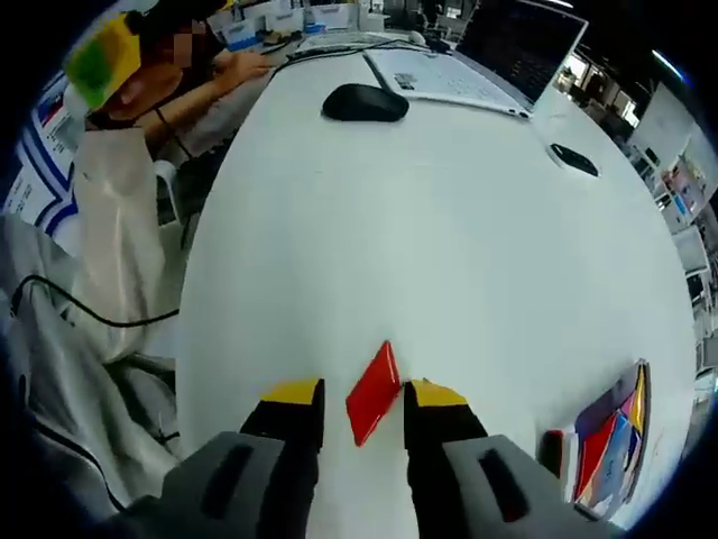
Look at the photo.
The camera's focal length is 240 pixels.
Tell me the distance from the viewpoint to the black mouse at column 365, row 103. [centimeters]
21.8cm
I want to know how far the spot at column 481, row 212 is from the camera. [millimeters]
177mm
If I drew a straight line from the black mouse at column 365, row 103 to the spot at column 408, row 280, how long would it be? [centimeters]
20.7cm
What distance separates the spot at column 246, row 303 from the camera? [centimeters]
14.3cm
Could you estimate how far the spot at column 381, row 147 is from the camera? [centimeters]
21.0cm
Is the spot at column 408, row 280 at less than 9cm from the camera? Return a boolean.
false
